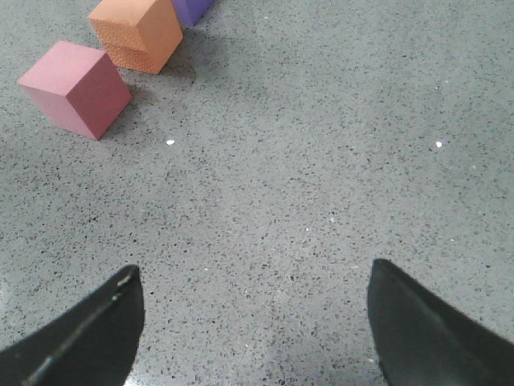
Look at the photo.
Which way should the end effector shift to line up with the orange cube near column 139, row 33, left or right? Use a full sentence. Relative to the end effector, the orange cube near column 139, row 33 falls on the left.
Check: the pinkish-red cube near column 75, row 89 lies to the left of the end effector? Yes
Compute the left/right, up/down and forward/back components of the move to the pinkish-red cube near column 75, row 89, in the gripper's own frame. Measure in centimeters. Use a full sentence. In the gripper's own frame, the offset from the fingertips to the pinkish-red cube near column 75, row 89 is 15.8 centimeters to the left, 2.6 centimeters up and 24.9 centimeters forward.
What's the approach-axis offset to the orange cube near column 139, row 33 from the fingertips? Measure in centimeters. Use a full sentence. Along the tool axis, the orange cube near column 139, row 33 sits beyond the tool tip by 30.8 centimeters.
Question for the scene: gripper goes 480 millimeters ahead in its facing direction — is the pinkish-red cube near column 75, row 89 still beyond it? No
